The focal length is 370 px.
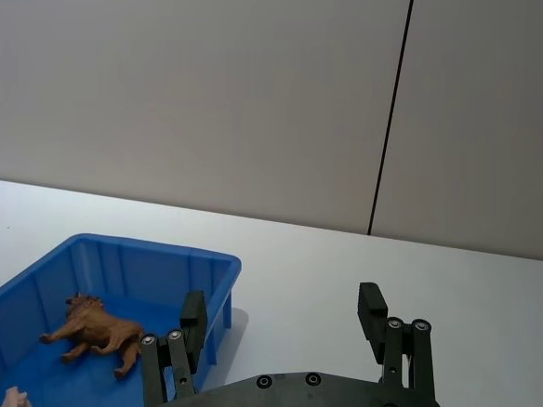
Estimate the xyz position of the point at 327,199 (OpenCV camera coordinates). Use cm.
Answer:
(8.4, -0.6, 54.5)

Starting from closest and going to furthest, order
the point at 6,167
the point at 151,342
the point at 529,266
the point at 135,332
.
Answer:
the point at 151,342 < the point at 135,332 < the point at 529,266 < the point at 6,167

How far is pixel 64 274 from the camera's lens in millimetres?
352

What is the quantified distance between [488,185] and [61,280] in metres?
0.52

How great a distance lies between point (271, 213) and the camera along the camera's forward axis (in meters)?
0.58

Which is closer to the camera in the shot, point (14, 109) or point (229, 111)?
point (229, 111)

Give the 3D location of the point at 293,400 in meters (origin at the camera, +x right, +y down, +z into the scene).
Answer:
(0.006, 0.053, 0.097)

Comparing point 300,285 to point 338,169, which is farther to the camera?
point 338,169

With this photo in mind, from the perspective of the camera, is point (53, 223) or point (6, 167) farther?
point (6, 167)

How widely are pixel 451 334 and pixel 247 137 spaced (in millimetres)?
356

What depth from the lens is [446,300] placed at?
422mm

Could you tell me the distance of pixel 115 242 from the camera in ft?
1.19

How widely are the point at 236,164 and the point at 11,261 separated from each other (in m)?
0.32

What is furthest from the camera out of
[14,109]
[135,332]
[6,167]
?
[6,167]

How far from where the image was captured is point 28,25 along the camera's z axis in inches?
20.68

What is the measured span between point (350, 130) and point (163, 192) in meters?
0.31

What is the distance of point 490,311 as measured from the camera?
16.06 inches

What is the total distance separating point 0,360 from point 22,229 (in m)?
0.28

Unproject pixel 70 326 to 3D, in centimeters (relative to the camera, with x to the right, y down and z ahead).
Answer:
(-17.4, 10.7, 31.4)

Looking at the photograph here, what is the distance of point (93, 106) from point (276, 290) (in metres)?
0.40

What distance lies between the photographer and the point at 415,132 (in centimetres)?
47.8

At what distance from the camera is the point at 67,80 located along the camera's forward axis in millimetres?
550

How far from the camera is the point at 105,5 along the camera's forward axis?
49.4 centimetres
